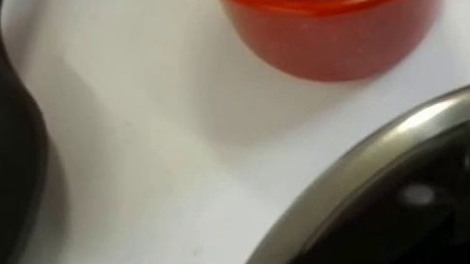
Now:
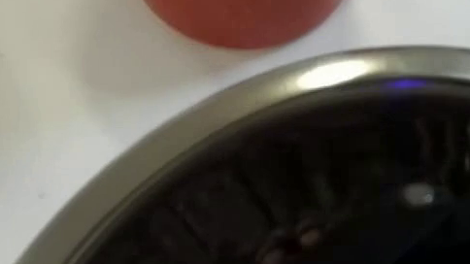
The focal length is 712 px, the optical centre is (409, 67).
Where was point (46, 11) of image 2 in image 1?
[160, 74]
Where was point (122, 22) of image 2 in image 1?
[233, 73]
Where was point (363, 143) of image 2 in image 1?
out of view
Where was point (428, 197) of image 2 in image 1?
on the gripper
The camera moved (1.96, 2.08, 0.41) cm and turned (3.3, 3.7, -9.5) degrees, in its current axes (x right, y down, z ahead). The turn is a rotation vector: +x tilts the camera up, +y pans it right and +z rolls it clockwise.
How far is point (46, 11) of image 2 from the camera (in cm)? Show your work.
In image 1: (160, 74)
Lens distortion: small
Without the rotation = (160, 74) rotated by (-3.3, -3.7, 9.5) degrees = (106, 69)
Parallax in x = 106 − 46 = 60 px
Pixels from centre = 106 − 409 = -303 px
Depth = (focal length × move right − pixels from centre × move ahead) ÷ parallax = (712 × 1.96 − (-303) × 0.41) ÷ 60 = (1395.52 − (-124.23)) ÷ 60 = 1519.75 ÷ 60 = 25.3 cm
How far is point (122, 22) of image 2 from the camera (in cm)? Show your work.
In image 1: (233, 73)
Lens distortion: small
Without the rotation = (233, 73) rotated by (-3.3, -3.7, 9.5) degrees = (181, 81)
Parallax in x = 181 − 122 = 59 px
Pixels from centre = 181 − 409 = -228 px
Depth = (focal length × move right − pixels from centre × move ahead) ÷ parallax = (712 × 1.96 − (-228) × 0.41) ÷ 59 = (1395.52 − (-93.48)) ÷ 59 = 1489 ÷ 59 = 25.2 cm
